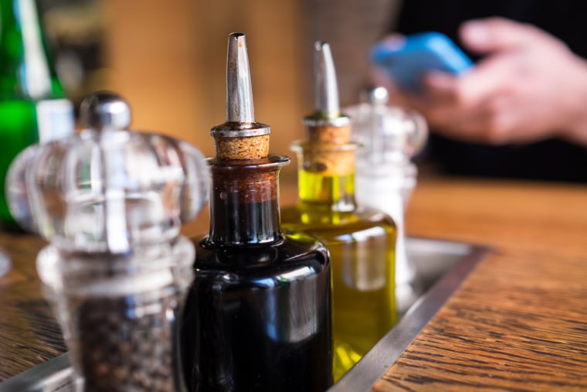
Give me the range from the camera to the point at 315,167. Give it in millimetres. Depth: 447 millimetres.
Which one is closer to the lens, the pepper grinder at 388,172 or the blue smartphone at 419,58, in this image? The pepper grinder is nearer the lens.
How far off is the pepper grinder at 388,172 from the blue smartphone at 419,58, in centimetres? I get 29.1 centimetres.
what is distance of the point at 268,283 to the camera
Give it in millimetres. Somewhere near 366 millimetres.
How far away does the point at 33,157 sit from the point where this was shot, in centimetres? I'd say 33.4 centimetres.
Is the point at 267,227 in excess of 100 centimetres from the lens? no
